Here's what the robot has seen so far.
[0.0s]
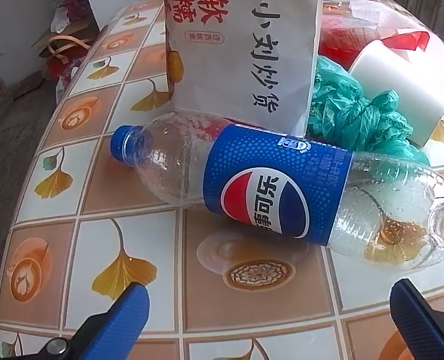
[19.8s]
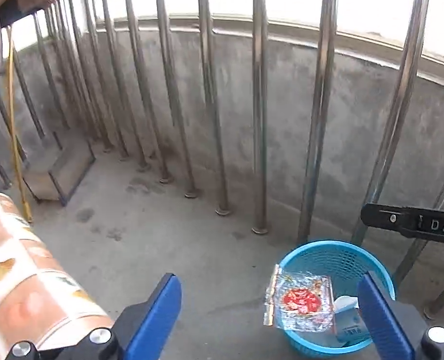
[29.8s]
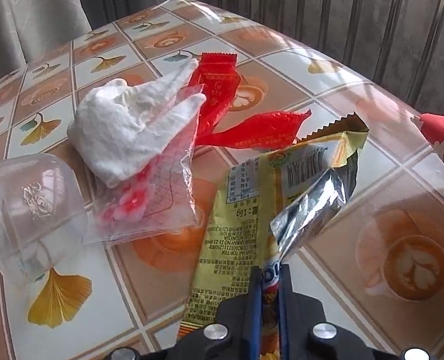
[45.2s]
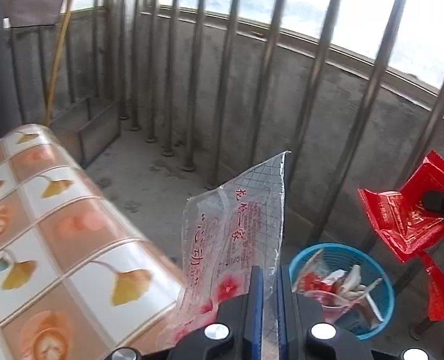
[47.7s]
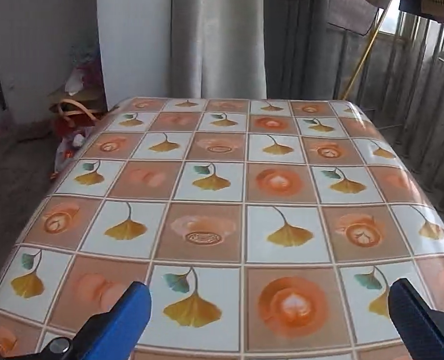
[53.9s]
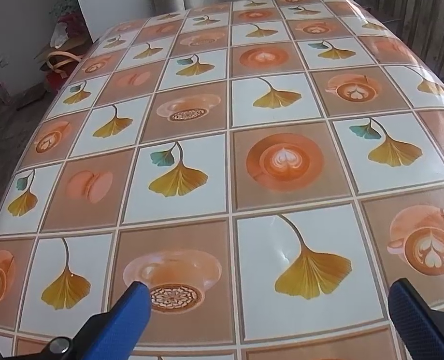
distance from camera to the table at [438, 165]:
21.3 cm
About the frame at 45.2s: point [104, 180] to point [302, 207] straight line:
78.6 cm
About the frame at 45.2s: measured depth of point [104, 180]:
114.9 cm
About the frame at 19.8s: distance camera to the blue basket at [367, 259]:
55.9 cm
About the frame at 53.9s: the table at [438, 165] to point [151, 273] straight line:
26.0 cm
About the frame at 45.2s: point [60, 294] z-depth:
24.7 cm
